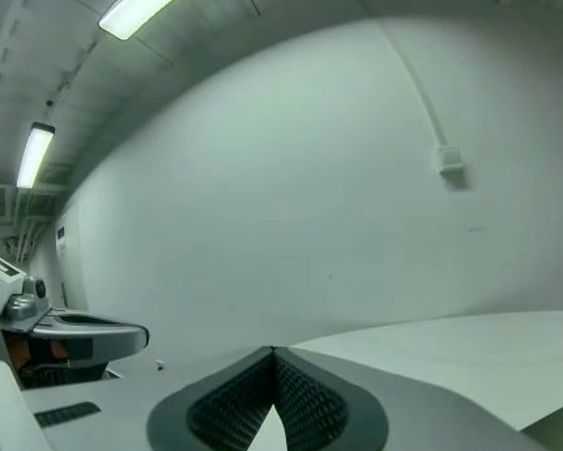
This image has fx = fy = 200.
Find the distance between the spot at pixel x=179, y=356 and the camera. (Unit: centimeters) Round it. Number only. 99
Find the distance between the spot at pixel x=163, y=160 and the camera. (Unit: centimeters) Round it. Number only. 110
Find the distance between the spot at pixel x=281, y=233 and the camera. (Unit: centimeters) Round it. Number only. 83
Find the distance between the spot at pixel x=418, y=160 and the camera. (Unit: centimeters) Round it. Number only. 67
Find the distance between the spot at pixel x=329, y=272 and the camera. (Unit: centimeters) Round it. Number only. 75
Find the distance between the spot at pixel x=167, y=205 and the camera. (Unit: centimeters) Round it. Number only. 106
